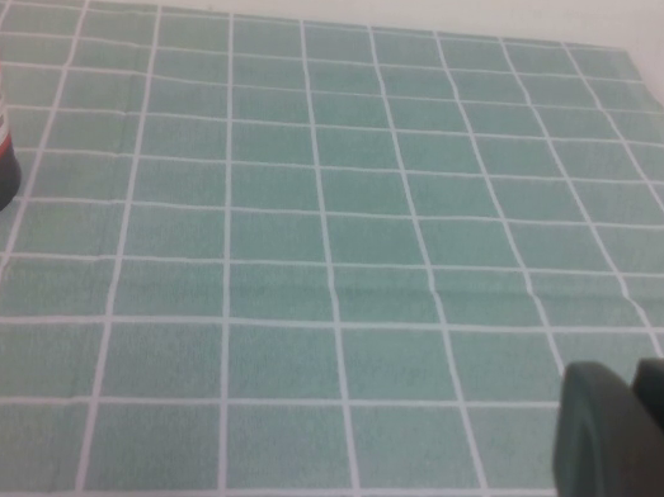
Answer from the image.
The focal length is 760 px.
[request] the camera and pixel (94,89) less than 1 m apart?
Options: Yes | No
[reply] Yes
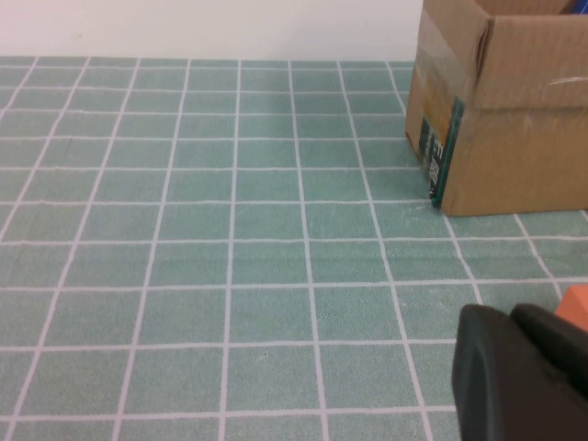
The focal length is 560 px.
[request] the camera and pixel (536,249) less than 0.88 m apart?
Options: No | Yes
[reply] Yes
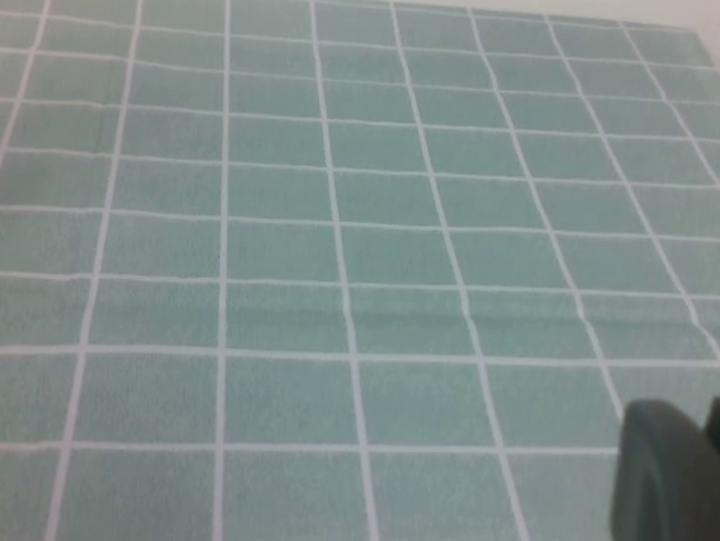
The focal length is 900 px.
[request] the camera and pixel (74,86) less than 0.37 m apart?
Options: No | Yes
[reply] No
